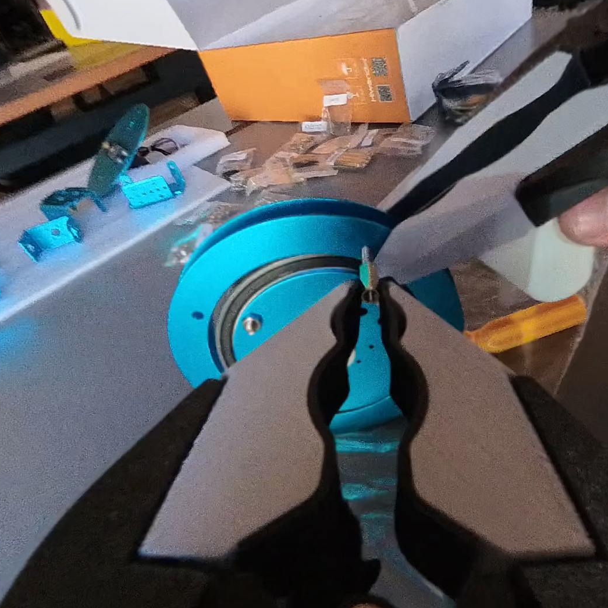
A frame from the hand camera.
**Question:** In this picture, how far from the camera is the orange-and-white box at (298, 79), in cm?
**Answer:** about 53.3 cm

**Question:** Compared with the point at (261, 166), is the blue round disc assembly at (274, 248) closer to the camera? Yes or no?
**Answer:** yes

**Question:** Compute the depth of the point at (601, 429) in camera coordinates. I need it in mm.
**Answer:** about 187 mm

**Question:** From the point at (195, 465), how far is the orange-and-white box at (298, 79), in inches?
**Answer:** about 20.8 in

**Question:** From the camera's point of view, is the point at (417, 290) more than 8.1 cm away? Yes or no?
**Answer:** yes

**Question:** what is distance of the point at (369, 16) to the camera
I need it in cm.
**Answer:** about 58.7 cm

